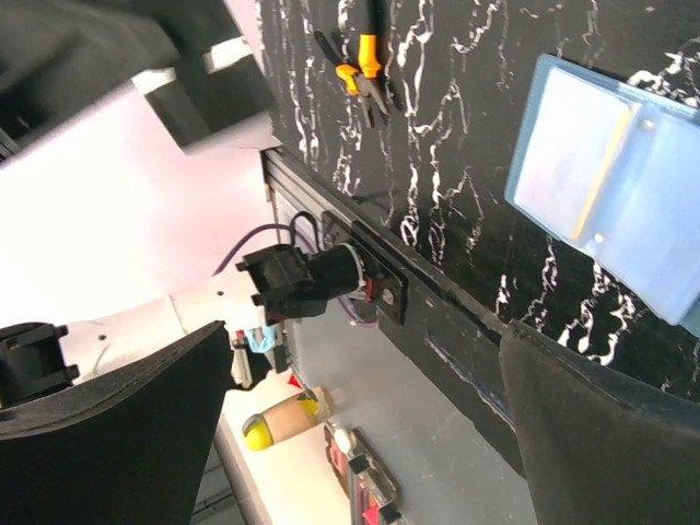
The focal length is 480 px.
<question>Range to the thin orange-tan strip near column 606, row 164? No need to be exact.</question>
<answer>26 centimeters</answer>
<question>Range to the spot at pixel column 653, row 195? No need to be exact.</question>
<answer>24 centimeters</answer>
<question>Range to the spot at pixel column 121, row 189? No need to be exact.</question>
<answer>72 centimeters</answer>
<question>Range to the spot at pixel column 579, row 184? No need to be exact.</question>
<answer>28 centimeters</answer>
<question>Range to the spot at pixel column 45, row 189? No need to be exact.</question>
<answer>67 centimeters</answer>
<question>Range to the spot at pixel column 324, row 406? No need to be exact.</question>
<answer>94 centimeters</answer>
